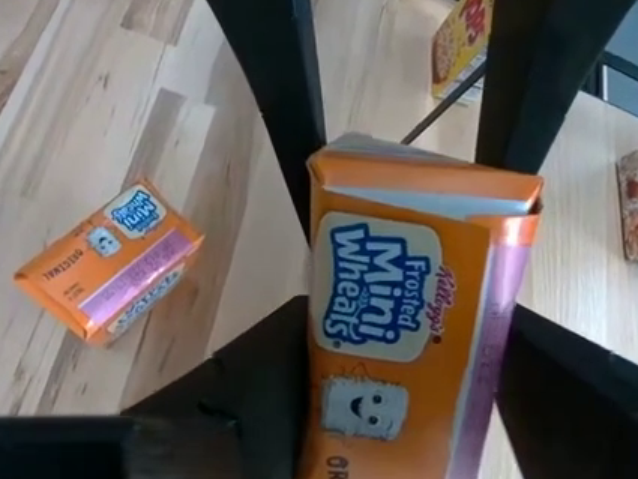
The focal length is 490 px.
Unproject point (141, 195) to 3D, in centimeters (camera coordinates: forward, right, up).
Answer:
(23.8, -8.3, 2.1)

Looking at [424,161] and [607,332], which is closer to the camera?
[424,161]

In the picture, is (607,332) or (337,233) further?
(607,332)

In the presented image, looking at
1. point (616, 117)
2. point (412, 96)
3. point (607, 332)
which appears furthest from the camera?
point (412, 96)

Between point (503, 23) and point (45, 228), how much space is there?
32.2 centimetres

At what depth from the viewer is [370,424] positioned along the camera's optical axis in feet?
0.283

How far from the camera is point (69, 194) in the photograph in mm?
346

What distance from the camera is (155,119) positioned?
1.237ft

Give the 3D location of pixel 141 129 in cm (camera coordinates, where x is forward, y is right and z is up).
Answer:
(37.2, -13.1, 8.2)

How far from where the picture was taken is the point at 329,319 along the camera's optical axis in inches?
3.27

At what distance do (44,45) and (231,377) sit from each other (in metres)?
0.387

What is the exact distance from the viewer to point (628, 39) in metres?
1.972

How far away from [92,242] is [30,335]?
13.6cm

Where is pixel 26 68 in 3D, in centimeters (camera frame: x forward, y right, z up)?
(35.9, -20.7, 12.2)

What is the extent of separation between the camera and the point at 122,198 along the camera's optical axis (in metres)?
0.234

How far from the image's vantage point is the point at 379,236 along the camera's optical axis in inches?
3.10

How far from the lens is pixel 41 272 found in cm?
21.5

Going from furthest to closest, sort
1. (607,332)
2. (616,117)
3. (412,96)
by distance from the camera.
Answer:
1. (412,96)
2. (616,117)
3. (607,332)

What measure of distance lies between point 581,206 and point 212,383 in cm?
28.4

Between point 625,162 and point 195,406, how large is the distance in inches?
12.82

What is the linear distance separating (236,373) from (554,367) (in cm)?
4.7

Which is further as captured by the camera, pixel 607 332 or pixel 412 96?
pixel 412 96

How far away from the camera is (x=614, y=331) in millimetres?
269
